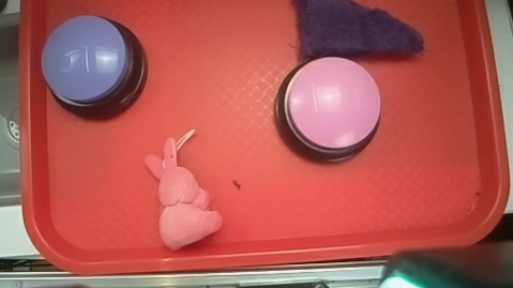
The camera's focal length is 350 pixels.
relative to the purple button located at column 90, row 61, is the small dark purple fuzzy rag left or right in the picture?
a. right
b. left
a.
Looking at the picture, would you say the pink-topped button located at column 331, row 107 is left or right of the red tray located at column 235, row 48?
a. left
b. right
b.
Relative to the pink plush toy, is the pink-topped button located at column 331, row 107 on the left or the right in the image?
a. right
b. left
a.
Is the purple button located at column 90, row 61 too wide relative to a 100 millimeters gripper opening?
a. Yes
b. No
b.
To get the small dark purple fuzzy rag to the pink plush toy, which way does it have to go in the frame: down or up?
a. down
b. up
a.
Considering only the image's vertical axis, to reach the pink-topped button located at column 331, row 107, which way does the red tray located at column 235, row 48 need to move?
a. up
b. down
b.
